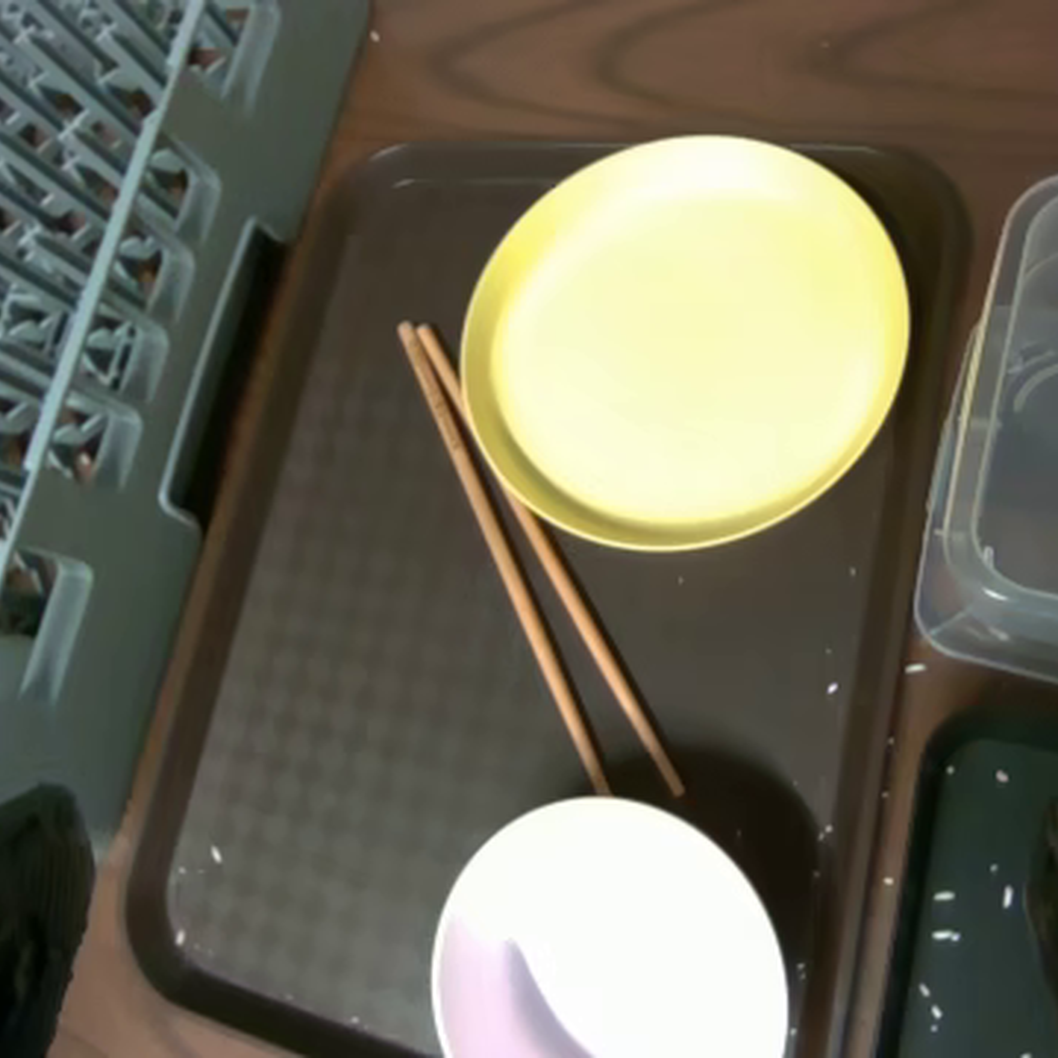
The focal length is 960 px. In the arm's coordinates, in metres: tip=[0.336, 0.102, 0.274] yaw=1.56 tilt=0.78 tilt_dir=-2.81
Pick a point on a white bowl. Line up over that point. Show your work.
White bowl: pixel (603, 953)
Where the gripper would land: (786, 832)
Gap right in the image ≈ -0.067 m
Gap up in the image ≈ -0.043 m
Image right, in the arm's axes = (cos(yaw), sin(yaw)) = (cos(1.56), sin(1.56)) = (0.011, 1.000)
Image up, in the arm's axes = (-sin(yaw), cos(yaw)) = (-1.000, 0.011)
Move = gap right × image right + gap up × image up = -0.067 × (0.011, 1.000) + (-0.043) × (-1.000, 0.011) = (0.042, -0.067) m
Goal = tip + move = (0.336, 0.102) + (0.042, -0.067) = (0.378, 0.035) m
Length of the move = √(0.042² + (-0.067)²) = 0.079 m
Lined up before the move (within 0.02 m)? 0.079 ≥ 0.02, so no
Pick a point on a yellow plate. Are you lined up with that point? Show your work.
Yellow plate: pixel (689, 307)
Where the gripper would land: (786, 832)
Gap right in the image ≈ -0.027 m
Gap up in the image ≈ 0.217 m
Image right, in the arm's axes = (cos(yaw), sin(yaw)) = (cos(1.56), sin(1.56)) = (0.011, 1.000)
Image up, in the arm's axes = (-sin(yaw), cos(yaw)) = (-1.000, 0.011)
Move = gap right × image right + gap up × image up = -0.027 × (0.011, 1.000) + 0.217 × (-1.000, 0.011) = (-0.217, -0.025) m
Goal = tip + move = (0.336, 0.102) + (-0.217, -0.025) = (0.119, 0.077) m
Length of the move = √((-0.217)² + (-0.025)²) = 0.218 m
Lined up (within 0.02 m)? 0.218 ≥ 0.02, so no
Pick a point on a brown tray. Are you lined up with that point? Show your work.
Brown tray: pixel (368, 745)
Where the gripper would land: (786, 832)
Gap right in the image ≈ -0.172 m
Gap up in the image ≈ 0.033 m
Image right, in the arm's axes = (cos(yaw), sin(yaw)) = (cos(1.56), sin(1.56)) = (0.011, 1.000)
Image up, in the arm's axes = (-sin(yaw), cos(yaw)) = (-1.000, 0.011)
Move = gap right × image right + gap up × image up = -0.172 × (0.011, 1.000) + 0.033 × (-1.000, 0.011) = (-0.035, -0.172) m
Goal = tip + move = (0.336, 0.102) + (-0.035, -0.172) = (0.301, -0.070) m
Length of the move = √((-0.035)² + (-0.172)²) = 0.176 m
Lined up (within 0.02 m)? 0.176 ≥ 0.02, so no
